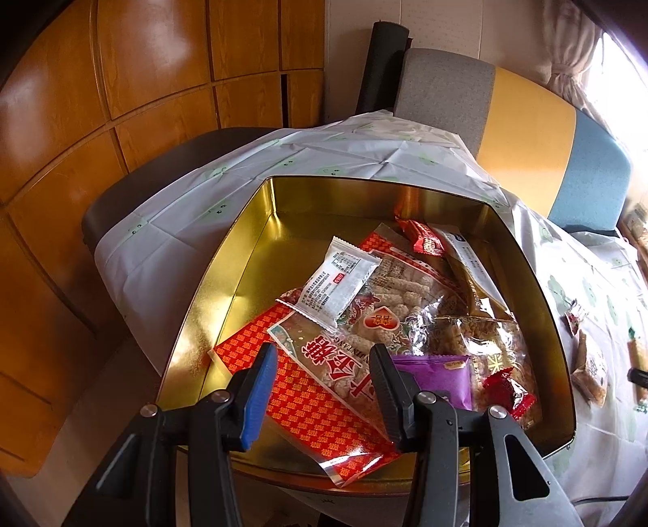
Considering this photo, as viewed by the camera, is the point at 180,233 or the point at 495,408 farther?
the point at 180,233

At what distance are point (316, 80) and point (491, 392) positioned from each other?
1432 millimetres

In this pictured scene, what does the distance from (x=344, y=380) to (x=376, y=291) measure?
3.21 inches

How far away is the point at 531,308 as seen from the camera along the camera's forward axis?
0.162m

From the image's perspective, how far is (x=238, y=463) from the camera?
0.123 m

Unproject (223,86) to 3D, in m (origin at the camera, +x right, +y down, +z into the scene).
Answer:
(-0.348, -0.690, 0.621)

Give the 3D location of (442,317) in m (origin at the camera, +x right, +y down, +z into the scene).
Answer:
(0.088, 0.025, 0.167)

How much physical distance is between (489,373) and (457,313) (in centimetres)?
6.1

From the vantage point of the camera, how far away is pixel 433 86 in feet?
2.146

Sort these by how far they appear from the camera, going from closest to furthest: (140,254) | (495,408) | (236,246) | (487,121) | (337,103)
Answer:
(495,408) < (236,246) < (140,254) < (487,121) < (337,103)

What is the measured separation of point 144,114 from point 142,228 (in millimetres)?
490

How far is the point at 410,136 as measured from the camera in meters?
0.548

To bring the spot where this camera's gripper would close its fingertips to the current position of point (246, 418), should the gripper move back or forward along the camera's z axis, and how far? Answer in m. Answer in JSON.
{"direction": "back", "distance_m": 0.063}

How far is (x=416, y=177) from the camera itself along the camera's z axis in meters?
0.369

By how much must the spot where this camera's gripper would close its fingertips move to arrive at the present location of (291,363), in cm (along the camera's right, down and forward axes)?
(-2.0, 2.0, 3.3)

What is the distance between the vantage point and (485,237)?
254mm

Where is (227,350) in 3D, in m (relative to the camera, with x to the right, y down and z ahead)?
(-0.067, 0.047, 0.162)

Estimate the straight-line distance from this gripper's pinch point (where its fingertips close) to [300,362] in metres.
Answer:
0.041

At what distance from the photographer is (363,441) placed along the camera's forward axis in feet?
0.400

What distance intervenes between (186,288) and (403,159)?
1.384ft

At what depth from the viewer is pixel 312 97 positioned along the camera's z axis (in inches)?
40.88

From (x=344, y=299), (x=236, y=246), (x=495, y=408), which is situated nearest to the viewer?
(x=495, y=408)

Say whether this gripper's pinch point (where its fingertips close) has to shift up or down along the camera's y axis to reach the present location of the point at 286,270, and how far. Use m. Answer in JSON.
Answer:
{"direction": "up", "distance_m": 0.047}

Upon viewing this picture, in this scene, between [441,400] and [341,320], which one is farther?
[341,320]

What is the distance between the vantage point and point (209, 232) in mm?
280

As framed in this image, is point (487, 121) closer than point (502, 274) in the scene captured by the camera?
No

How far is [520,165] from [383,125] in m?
0.555
